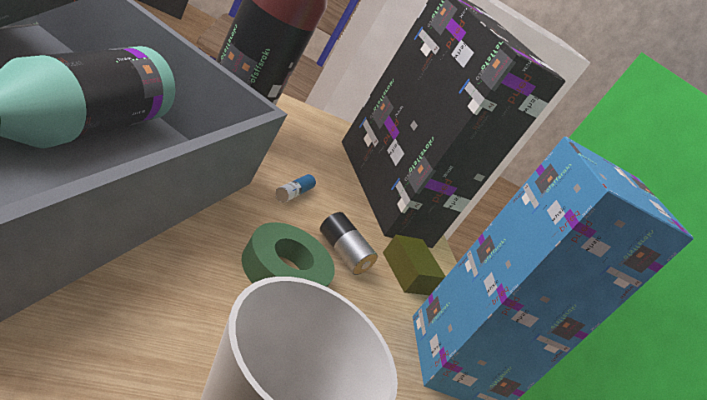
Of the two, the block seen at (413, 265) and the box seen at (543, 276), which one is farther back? the block
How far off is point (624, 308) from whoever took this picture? 64.2 cm
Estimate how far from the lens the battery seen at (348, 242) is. 45.0 cm
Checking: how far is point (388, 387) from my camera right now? 26.0 cm
